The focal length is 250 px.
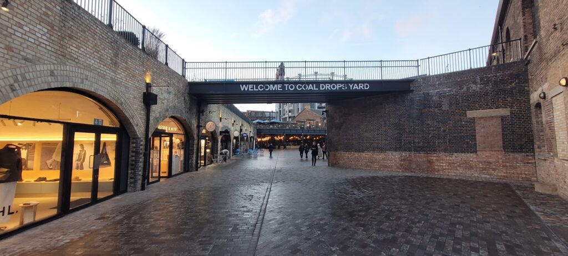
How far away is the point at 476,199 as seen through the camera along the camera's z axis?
684 centimetres

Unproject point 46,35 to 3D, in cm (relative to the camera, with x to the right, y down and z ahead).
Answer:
(-456, -177, 482)

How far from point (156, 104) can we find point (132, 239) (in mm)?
5955

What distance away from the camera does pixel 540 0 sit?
7742 mm

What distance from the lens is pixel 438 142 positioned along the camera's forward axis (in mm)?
11453

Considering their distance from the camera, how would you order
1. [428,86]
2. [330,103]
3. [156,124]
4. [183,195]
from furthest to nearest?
[330,103] > [428,86] > [156,124] > [183,195]

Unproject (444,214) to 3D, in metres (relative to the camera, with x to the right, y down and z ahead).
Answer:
(3.53, 1.89, 5.51)

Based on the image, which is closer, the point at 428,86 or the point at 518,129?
the point at 518,129

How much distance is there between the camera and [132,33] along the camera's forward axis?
27.0 feet

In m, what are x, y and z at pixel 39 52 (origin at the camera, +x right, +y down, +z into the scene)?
(-4.53, -1.39, 4.64)

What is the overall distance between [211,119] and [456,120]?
1340 centimetres

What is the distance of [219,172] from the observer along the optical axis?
41.6 ft

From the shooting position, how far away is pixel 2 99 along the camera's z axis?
3.92 m

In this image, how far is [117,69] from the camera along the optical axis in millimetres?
7059

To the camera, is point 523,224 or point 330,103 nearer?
point 523,224

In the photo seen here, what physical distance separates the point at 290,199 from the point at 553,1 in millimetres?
8987

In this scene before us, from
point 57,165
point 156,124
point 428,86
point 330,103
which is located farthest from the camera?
point 330,103

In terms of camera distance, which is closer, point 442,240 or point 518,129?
point 442,240

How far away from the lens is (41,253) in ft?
12.4

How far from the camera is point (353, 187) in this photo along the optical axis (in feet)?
28.1

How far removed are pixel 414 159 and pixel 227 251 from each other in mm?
10873

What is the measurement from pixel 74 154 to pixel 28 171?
1006mm

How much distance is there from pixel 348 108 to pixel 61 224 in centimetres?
1305
